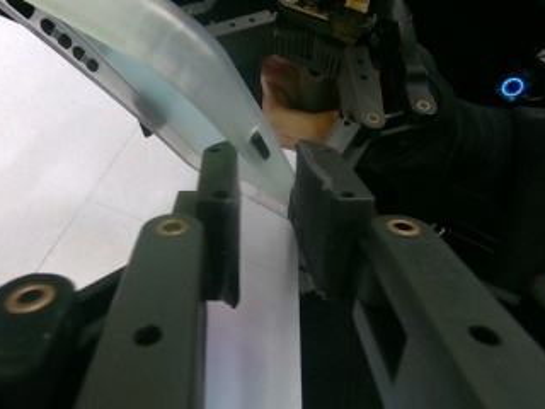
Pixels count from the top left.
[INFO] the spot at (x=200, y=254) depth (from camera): 7.1 cm
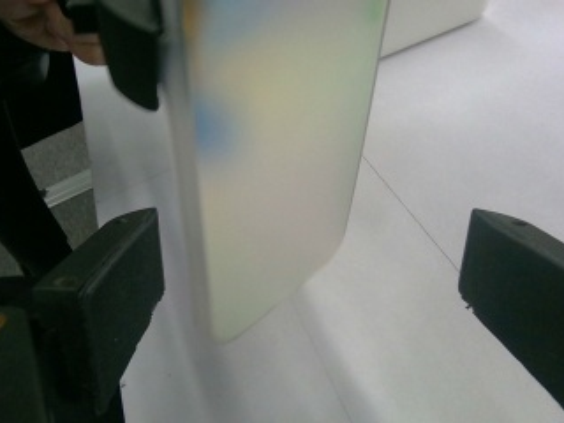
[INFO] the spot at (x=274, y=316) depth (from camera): 22.3 cm
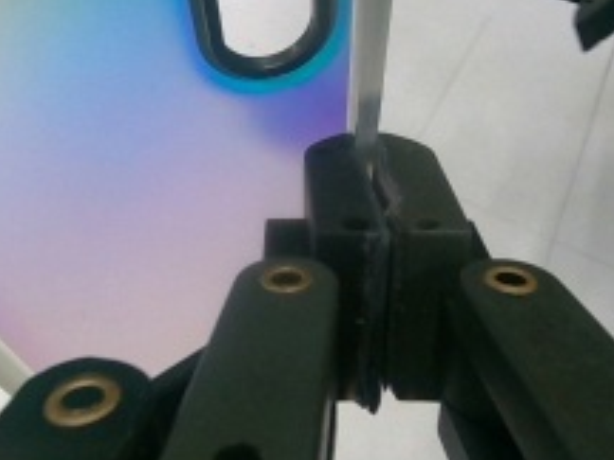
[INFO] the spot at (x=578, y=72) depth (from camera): 43.1 cm
